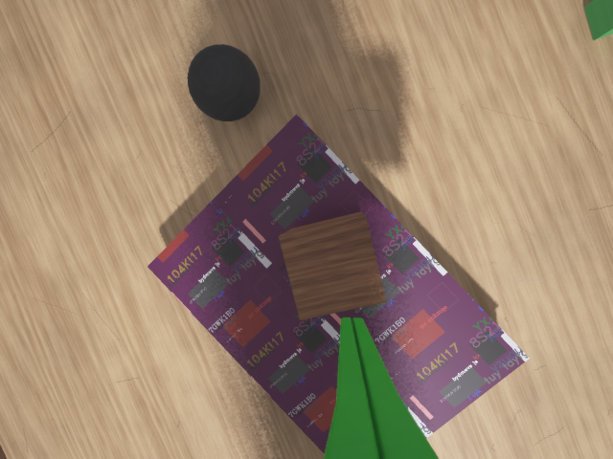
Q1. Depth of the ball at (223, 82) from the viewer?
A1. Roughly 180 millimeters from the viewpoint.

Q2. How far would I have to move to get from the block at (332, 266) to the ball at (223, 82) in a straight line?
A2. Roughly 117 millimeters.

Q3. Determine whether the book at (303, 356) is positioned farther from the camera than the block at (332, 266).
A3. yes

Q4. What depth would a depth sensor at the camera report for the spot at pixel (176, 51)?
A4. Close to 222 millimeters.

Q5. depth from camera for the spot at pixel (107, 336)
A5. Close to 247 millimeters.

